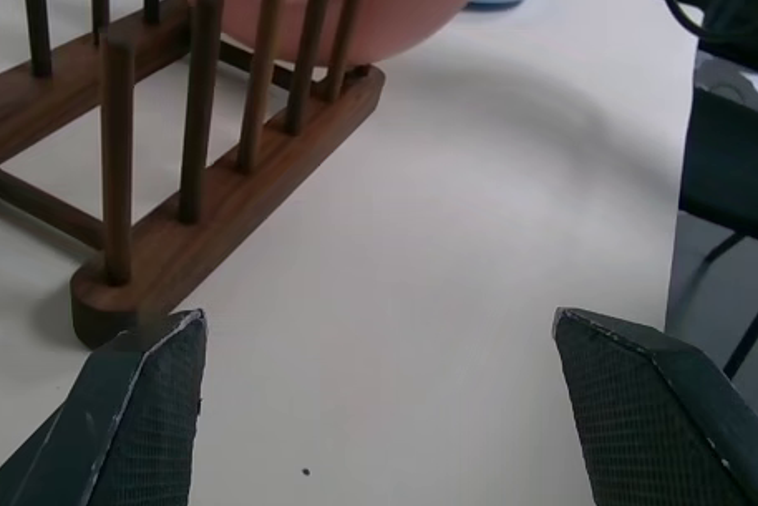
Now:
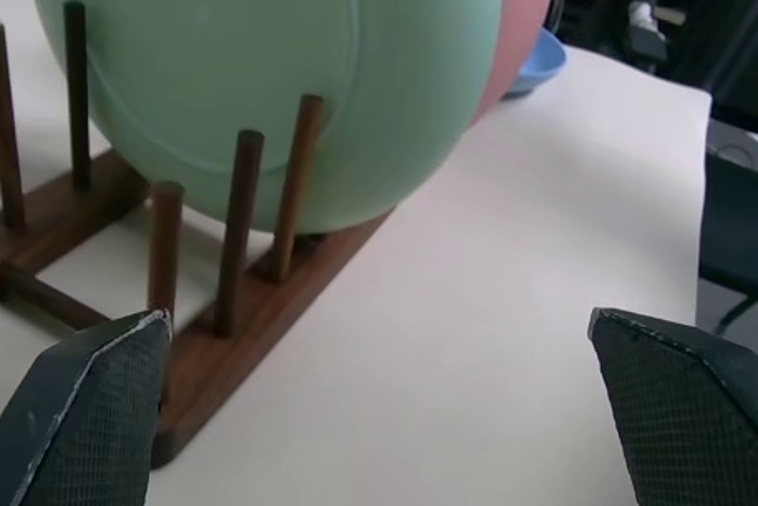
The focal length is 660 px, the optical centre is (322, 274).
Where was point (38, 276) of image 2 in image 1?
[1, 166]
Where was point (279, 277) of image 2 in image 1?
[249, 169]
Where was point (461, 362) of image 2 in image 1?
[438, 258]
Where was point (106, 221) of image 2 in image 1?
[71, 115]
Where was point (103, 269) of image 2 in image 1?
[67, 161]
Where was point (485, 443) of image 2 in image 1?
[460, 334]
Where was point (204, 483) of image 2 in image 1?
hidden
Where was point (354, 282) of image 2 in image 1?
[329, 180]
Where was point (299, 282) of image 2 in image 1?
[271, 174]
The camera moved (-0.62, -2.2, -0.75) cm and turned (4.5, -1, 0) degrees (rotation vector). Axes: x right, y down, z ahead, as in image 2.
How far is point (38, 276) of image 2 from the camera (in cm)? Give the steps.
Match in image 1: (1, 166)
Lens distortion: small
With the camera's turn undone = (1, 166) rotated by (-4.5, 1, 0) degrees = (18, 219)
Disparity in y = 219 − 276 = -57 px
Pixels from centre = 219 − 274 = -55 px
Depth = (focal length × move down − pixels from centre × move ahead) / disparity = (660 × (-2.2) − (-55) × (-0.75)) / (-57) = (-1452 − 41.25) / (-57) = -1493.25 / (-57) = 26.2 cm
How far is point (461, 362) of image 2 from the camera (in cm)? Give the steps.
Match in image 1: (438, 258)
Lens distortion: small
With the camera's turn undone = (438, 258) rotated by (-4.5, 1, 0) degrees = (450, 310)
Disparity in y = 310 − 362 = -52 px
Pixels from centre = 310 − 274 = 36 px
Depth = (focal length × move down − pixels from centre × move ahead) / disparity = (660 × (-2.2) − 36 × (-0.75)) / (-52) = (-1452 − (-27)) / (-52) = -1425 / (-52) = 27.4 cm
